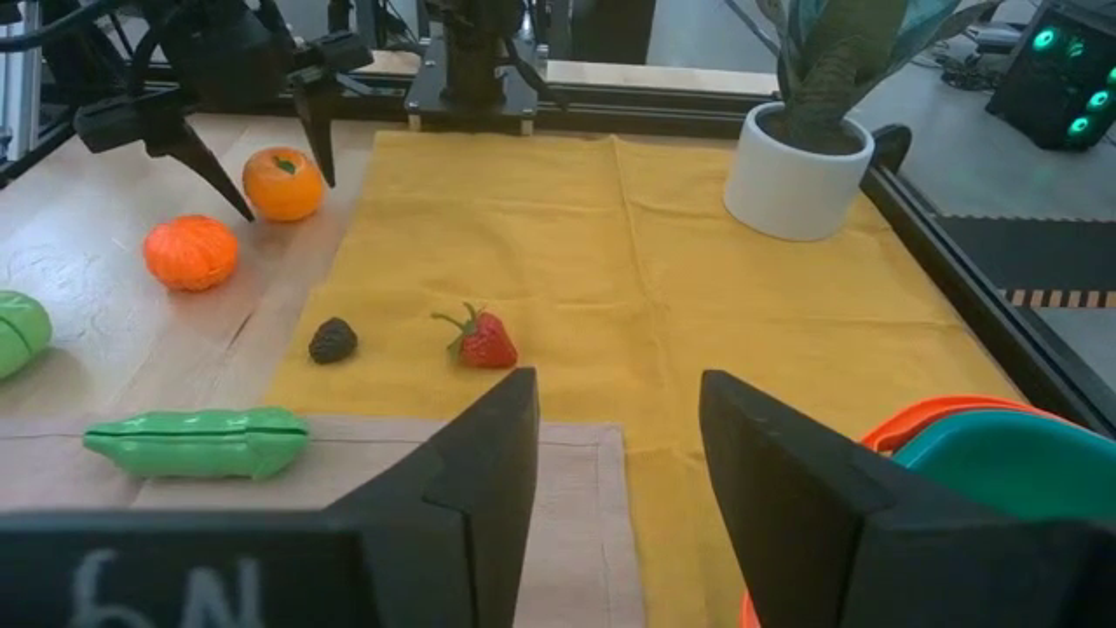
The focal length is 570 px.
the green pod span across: 2.9 centimeters
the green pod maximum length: 9.5 centimeters
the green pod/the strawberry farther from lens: the strawberry
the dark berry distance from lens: 32.3 centimeters
